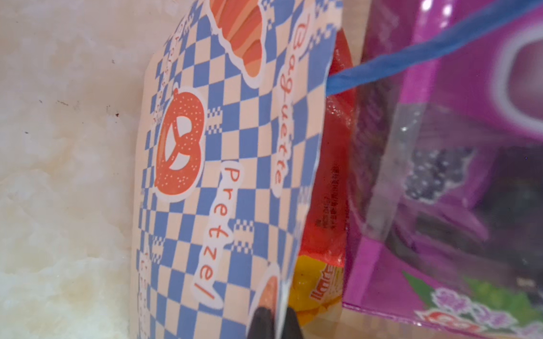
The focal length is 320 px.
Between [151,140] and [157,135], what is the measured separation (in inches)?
0.55

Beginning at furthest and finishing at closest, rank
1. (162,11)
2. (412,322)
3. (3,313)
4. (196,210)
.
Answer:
(162,11) → (3,313) → (196,210) → (412,322)

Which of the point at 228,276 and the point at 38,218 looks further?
the point at 38,218

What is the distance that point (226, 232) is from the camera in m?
0.123

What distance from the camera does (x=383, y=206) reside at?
0.098 meters

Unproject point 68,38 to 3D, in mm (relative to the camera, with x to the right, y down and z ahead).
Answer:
(-186, -114, 288)

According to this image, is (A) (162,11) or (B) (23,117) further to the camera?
(A) (162,11)

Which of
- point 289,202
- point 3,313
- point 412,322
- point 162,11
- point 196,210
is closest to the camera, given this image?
point 289,202

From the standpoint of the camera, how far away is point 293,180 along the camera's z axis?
87mm

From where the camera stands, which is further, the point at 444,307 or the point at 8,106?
the point at 8,106

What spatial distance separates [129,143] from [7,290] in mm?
139

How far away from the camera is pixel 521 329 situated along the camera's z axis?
3.74 inches

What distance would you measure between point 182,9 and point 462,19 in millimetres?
329

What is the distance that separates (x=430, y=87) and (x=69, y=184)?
0.296m

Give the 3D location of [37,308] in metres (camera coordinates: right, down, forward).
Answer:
(-0.186, 0.101, 0.266)

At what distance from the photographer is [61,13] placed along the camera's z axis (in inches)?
11.28

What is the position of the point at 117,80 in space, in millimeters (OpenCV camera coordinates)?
(-147, -80, 303)

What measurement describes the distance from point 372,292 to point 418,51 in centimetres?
7.4

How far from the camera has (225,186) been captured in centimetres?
12.8

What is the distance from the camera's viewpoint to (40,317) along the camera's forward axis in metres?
0.267

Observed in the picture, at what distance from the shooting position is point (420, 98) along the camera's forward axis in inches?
3.20

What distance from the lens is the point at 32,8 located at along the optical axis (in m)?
0.277
